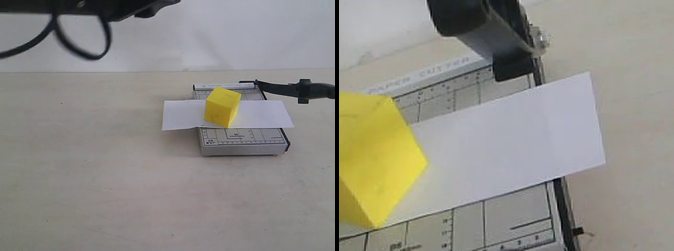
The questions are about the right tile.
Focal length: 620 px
what is distance of the paper seen at column 505, row 145 to the camera
In mm, please.
Answer: approximately 407 millimetres
Check: the cube seen at column 354, row 155 nearer than 220 millimetres to camera? True or false?
Answer: false
What's the depth to the surface at column 669, row 3, in mm?
Answer: approximately 549 millimetres
Would the surface at column 478, row 162 be farther from the viewpoint than the surface at column 566, row 42? True or false?
Answer: false
Need depth of the surface at column 435, row 109 from the camera. In mm, please.
Answer: approximately 474 millimetres
Depth of the surface at column 502, row 175 from the viewer, in mm?
Answer: approximately 385 millimetres
